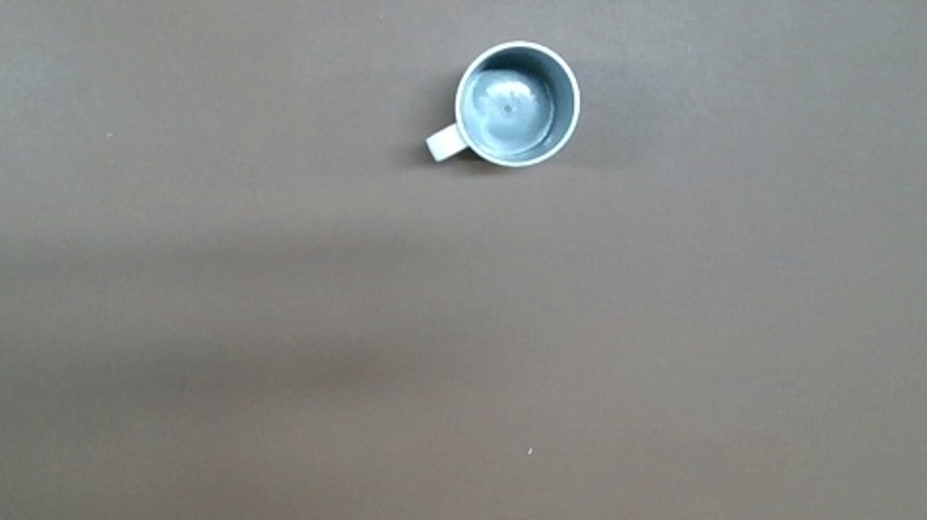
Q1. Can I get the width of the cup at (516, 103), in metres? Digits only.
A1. 0.092

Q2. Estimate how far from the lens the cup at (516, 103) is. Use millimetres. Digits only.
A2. 587

